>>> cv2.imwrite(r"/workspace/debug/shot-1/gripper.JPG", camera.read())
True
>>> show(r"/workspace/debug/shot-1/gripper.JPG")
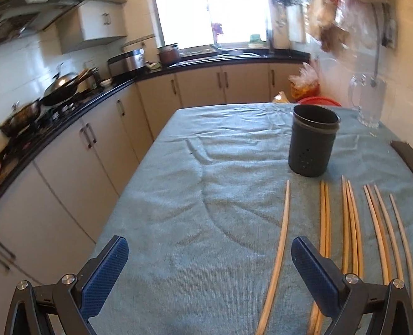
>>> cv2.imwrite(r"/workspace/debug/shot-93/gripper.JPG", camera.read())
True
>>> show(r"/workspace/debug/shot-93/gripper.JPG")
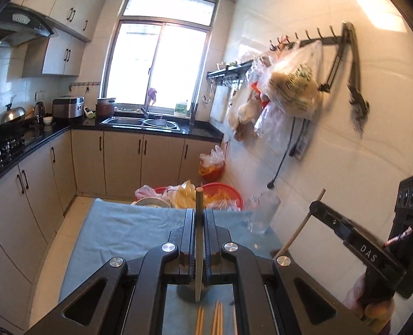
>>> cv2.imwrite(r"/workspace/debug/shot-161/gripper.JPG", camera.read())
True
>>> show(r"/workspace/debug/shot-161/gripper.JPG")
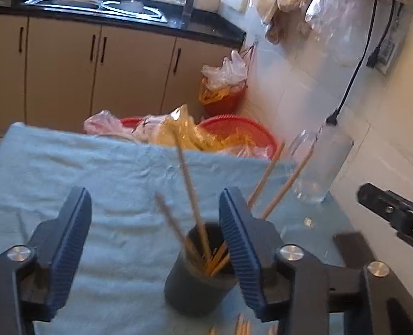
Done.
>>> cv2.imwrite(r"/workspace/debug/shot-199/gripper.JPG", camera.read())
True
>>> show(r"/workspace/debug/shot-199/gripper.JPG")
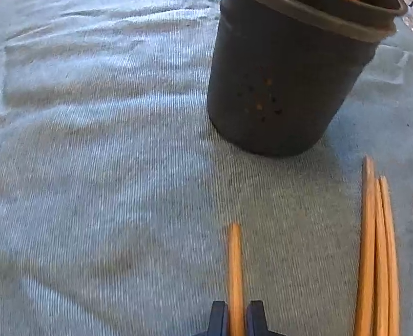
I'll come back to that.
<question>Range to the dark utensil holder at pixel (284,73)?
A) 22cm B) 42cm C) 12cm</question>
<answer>C</answer>
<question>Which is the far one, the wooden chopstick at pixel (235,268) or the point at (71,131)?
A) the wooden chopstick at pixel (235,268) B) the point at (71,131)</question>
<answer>B</answer>
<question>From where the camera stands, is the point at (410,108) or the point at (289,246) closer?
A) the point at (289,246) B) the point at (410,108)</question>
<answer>A</answer>
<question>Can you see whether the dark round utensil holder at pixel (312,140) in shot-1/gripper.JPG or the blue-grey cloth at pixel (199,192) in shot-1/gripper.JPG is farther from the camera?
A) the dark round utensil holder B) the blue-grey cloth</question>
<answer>B</answer>
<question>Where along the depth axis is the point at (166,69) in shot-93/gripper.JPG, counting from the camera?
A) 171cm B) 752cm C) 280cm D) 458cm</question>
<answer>A</answer>
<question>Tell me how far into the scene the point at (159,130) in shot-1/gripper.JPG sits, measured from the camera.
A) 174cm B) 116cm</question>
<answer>A</answer>
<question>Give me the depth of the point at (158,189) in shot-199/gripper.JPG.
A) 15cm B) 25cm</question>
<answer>A</answer>
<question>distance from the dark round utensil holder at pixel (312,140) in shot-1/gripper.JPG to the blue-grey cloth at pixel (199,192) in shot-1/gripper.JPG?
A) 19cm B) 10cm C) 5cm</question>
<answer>A</answer>
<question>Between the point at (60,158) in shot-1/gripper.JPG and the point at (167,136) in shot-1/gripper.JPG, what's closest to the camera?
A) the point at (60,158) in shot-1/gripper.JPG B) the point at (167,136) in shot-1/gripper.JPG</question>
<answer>B</answer>
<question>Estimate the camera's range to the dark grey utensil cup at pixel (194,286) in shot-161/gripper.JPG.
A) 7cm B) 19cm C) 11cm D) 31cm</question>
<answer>D</answer>
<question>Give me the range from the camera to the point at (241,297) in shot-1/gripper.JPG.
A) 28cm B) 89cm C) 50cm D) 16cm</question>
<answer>D</answer>
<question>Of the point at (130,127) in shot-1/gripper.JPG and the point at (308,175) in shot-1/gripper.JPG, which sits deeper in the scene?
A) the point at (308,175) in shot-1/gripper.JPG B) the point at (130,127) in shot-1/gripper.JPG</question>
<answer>B</answer>
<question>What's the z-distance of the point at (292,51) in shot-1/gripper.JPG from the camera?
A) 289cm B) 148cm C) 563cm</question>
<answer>B</answer>
